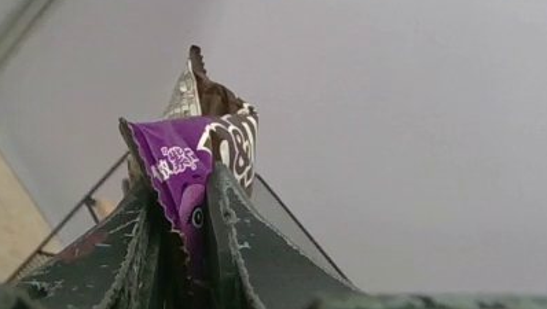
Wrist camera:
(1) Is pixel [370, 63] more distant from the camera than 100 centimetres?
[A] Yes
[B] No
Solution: B
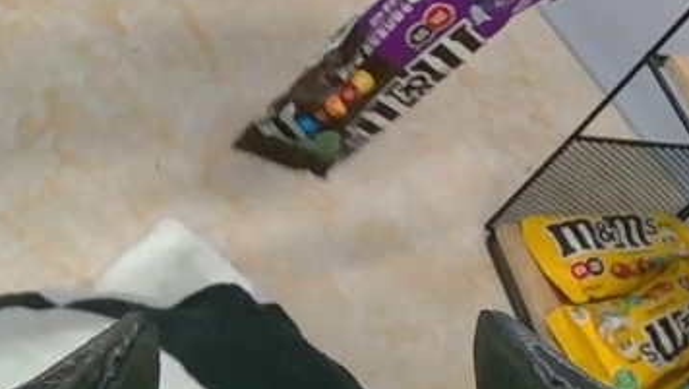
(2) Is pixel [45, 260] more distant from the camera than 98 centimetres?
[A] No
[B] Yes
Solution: A
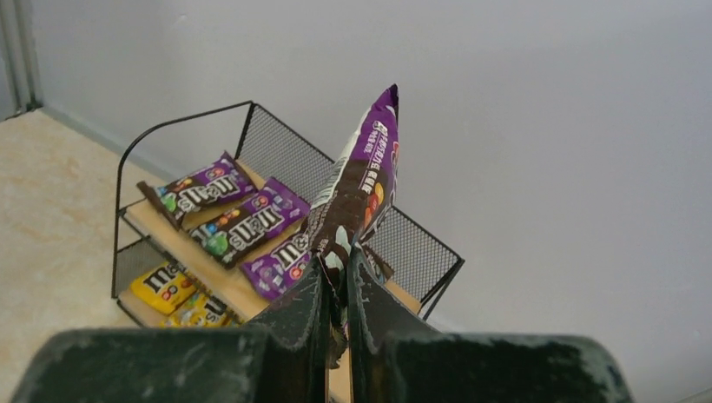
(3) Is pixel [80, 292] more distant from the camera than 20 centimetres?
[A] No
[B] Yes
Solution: B
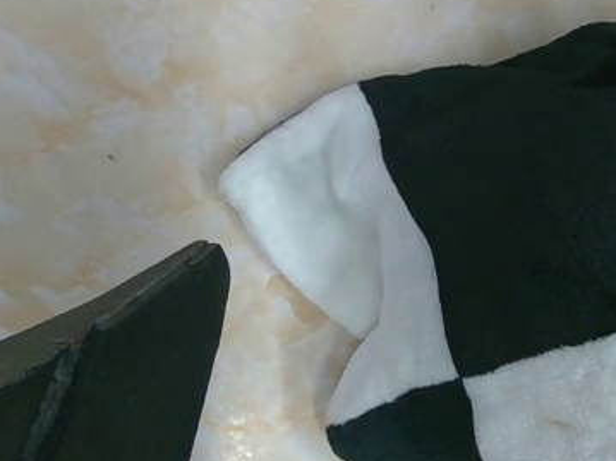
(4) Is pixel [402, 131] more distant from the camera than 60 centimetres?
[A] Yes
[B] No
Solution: B
